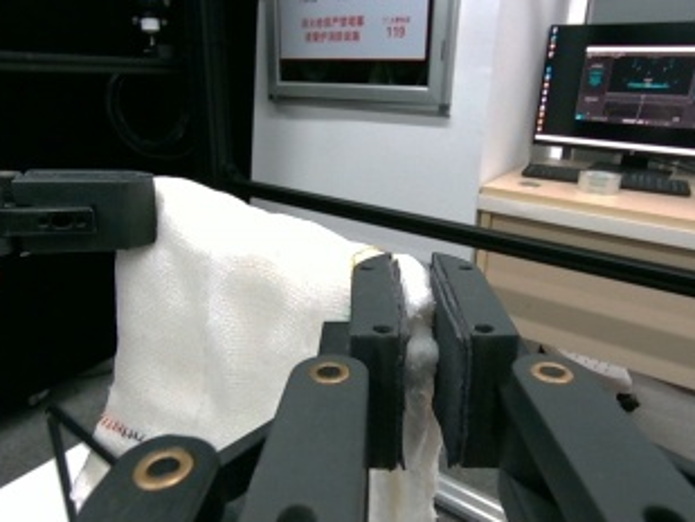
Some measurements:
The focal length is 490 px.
1. In this image, is pixel <158, 120> over 230 cm away from the camera?
A) No
B) Yes
A) No
2. Is pixel <226, 298> farther from the camera than pixel <156, 41>?
A) No
B) Yes
A) No
3. Pixel <322, 79>: more than 200 cm from the lens or not?
A) No
B) Yes
A) No
4. How far does pixel <158, 120> sit from pixel <21, 142>?
A) 25 cm
B) 36 cm
C) 17 cm
D) 52 cm
B) 36 cm
5. How far does pixel <21, 142> lie from the point of view of this shot?
A) 64 cm
B) 119 cm
B) 119 cm
6. What's the z-distance of pixel <3, 383> from the camera?
A) 217 cm
B) 66 cm
C) 146 cm
D) 98 cm
C) 146 cm
7. What's the depth to pixel <277, 196>?
A) 135 cm
B) 63 cm
A) 135 cm
